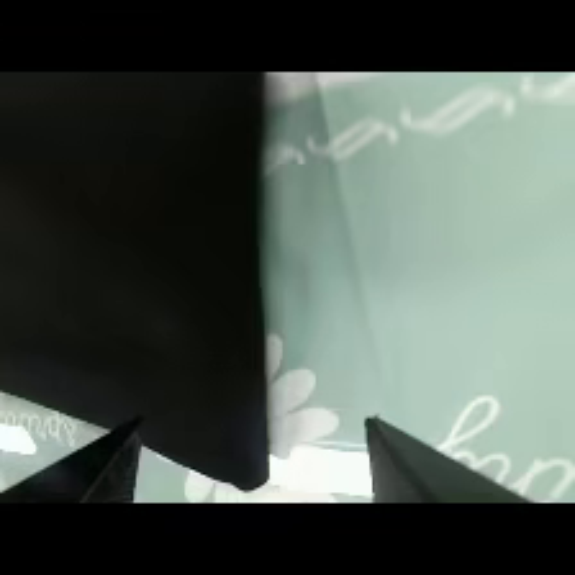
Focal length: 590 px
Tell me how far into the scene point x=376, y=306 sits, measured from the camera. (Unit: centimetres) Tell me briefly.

I'd estimate 21.6cm.

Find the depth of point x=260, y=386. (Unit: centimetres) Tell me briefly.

That's 25.6cm.

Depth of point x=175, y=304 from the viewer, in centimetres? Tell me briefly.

Roughly 24.1cm from the viewpoint.

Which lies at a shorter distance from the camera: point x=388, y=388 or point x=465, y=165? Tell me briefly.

Point x=465, y=165 sits closer.

